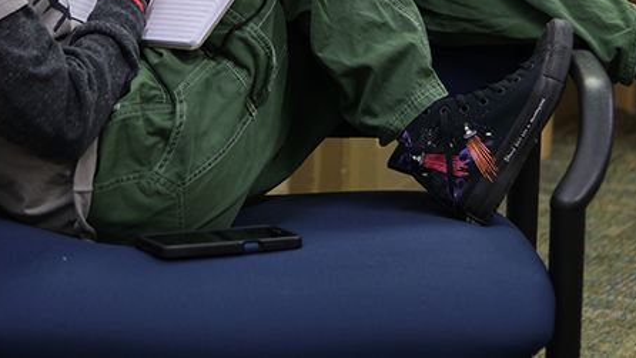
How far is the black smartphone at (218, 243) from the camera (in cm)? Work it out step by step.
Edge pixels: (140, 249), (299, 236)
Physical size parallel to the image plane ≈ 18.7 cm
Apparent size = sqrt((299 - 140)^2 + (249 - 236)^2) = 160 px
Focal length ≈ 3740 px
Distance from the camera = focal length * physical size / apparent size = 3740 * 18.7 / 160 = 437.1 cm
